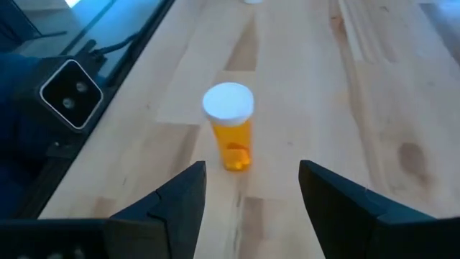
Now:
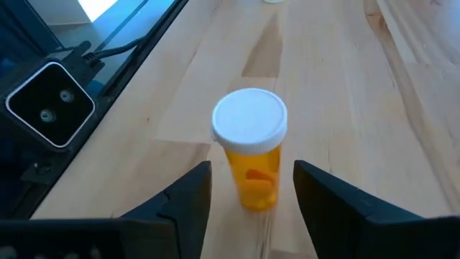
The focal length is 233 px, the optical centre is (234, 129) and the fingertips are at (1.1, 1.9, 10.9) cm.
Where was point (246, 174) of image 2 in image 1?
[227, 145]
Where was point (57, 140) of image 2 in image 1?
[76, 123]
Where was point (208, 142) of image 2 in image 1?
[199, 123]
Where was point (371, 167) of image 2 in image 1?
[320, 142]
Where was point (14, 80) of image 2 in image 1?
[44, 74]
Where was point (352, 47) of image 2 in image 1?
[315, 45]
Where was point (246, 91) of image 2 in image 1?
[228, 84]
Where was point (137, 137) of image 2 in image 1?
[140, 120]
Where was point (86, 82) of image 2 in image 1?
[94, 75]
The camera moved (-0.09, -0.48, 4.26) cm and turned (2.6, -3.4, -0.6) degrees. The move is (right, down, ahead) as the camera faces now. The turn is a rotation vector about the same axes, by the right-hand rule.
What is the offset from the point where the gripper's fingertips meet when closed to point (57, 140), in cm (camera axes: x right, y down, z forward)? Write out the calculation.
In image 1: (76, 123)
Lens distortion: small
Without the rotation = (76, 123) rotated by (-2.6, 3.4, 0.6) degrees = (95, 132)
Shift in x = 95 - 57 = 38 px
Pixels from centre = 95 - 234 = -139 px
Depth = (focal length * move right - pixels from centre * move ahead) / shift = (233 * (-0.09) - (-139) * 4.26) / 38 = (-20.97 - (-592.14)) / 38 = 571.17 / 38 = 15.0 cm
Right of the camera = (x - centre x) * depth / focal length = (57 - 234) * 15.0 / 233 = -11.4 cm
Down from the camera = (y - centre y) * depth / focal length = (140 - 129) * 15.0 / 233 = 0.7 cm
Offset = (right, down, depth) - fingertips = (-11.4, 0.7, 15.0) - (1.1, 1.9, 10.9) = (-12.5, -1.2, 4.1) cm
Between the fingers? no
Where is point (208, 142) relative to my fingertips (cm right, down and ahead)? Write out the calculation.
In image 1: (199, 123)
Lens distortion: small
Without the rotation = (199, 123) rotated by (-2.6, 3.4, 0.6) degrees = (213, 133)
Shift in y = 133 - 142 = -9 px, too small to triangulate
Estimated depth ~ 15.4 cm
Right of the camera = (x - centre x) * depth / focal length = (208 - 234) * 15.4 / 233 = -1.7 cm
Down from the camera = (y - centre y) * depth / focal length = (142 - 129) * 15.4 / 233 = 0.9 cm
Offset = (right, down, depth) - fingertips = (-1.7, 0.9, 15.4) - (1.1, 1.9, 10.9) = (-2.8, -1.0, 4.5) cm
Between the fingers? no
